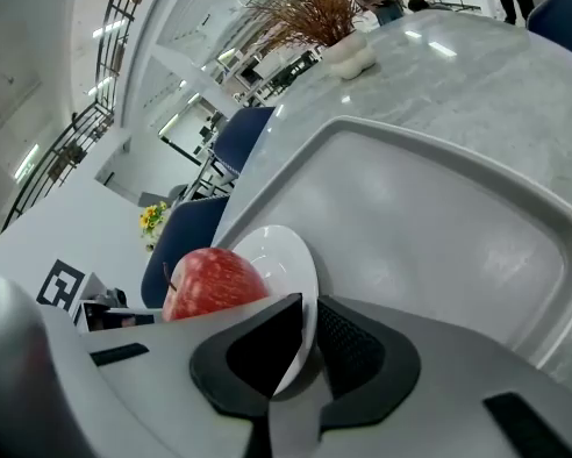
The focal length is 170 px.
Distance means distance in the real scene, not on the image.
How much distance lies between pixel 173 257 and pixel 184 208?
0.135 metres

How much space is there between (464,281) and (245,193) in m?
0.347

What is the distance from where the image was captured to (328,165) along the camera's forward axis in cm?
18.4

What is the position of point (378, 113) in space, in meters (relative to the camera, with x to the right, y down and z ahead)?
(0.119, -0.151, 0.182)

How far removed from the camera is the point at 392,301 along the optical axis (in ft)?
0.308

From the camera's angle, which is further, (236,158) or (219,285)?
(236,158)

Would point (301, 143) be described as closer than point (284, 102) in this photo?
Yes

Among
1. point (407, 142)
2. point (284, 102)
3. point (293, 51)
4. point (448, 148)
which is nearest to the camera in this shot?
point (448, 148)

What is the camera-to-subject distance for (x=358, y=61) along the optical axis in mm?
233

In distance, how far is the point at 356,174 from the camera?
0.151 m

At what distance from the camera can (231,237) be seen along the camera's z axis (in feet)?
0.817

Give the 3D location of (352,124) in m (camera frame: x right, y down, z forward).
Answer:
(0.072, -0.115, 0.165)

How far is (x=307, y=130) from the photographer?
0.956 feet

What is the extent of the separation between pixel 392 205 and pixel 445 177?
0.044m

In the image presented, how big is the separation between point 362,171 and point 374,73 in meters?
0.262

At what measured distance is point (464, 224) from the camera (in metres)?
0.075

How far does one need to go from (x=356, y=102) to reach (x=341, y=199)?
0.649 feet

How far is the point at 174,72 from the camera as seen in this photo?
182.6cm

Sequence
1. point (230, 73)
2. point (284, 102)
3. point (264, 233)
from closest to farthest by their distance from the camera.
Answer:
point (264, 233), point (284, 102), point (230, 73)

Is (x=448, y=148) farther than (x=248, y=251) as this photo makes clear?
No

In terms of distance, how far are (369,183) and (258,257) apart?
12.3 cm

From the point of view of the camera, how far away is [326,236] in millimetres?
150

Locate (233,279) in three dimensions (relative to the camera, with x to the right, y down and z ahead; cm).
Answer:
(-4.4, 4.2, 14.3)
